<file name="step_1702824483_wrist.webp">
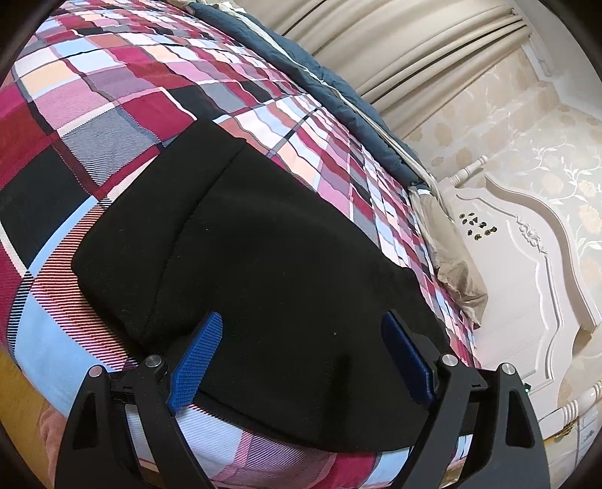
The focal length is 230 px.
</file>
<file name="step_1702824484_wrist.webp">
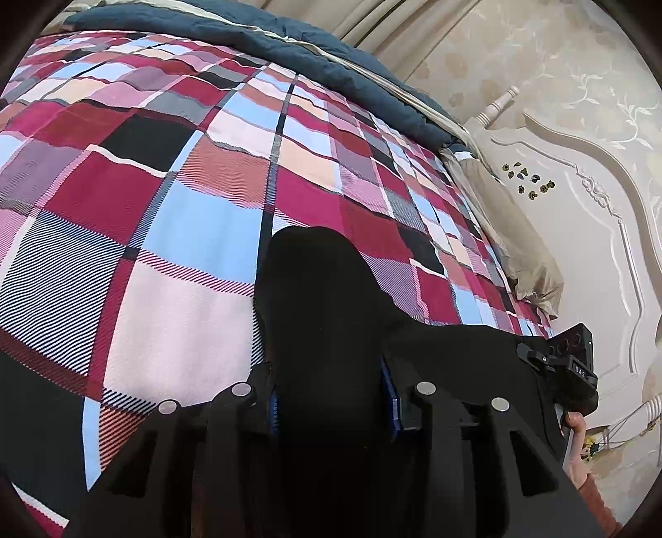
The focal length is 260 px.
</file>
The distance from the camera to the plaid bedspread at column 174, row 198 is 11 centimeters.
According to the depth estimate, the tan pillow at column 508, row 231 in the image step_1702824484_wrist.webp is 47 centimeters from the camera.
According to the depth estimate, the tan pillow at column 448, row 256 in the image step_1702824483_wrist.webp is 56 centimeters from the camera.
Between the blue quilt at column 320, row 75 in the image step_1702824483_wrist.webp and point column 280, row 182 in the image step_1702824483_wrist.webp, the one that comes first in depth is point column 280, row 182 in the image step_1702824483_wrist.webp.
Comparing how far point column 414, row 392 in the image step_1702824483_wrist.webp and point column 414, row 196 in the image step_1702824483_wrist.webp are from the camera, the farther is point column 414, row 196 in the image step_1702824483_wrist.webp.
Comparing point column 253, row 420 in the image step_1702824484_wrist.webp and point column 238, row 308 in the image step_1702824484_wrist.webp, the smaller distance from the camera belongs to point column 253, row 420 in the image step_1702824484_wrist.webp.
